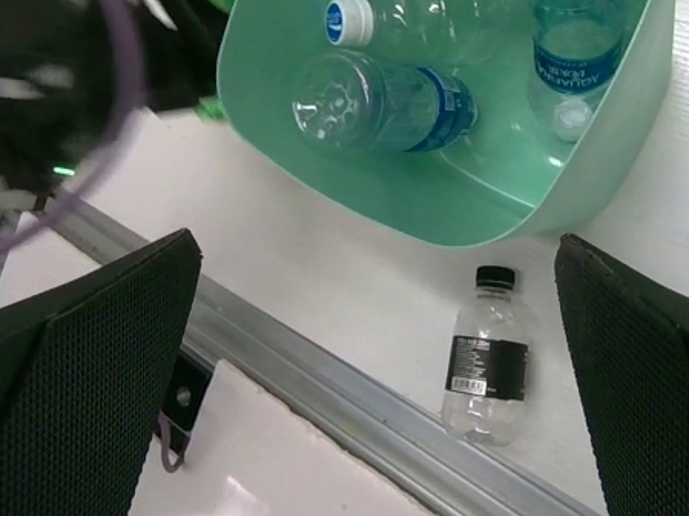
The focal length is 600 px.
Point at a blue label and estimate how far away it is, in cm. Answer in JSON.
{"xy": [456, 105], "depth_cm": 45.4}
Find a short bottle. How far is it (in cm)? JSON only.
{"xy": [484, 410], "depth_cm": 44.6}
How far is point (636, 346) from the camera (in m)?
0.099
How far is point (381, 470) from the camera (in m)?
0.554
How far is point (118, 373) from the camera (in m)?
0.108
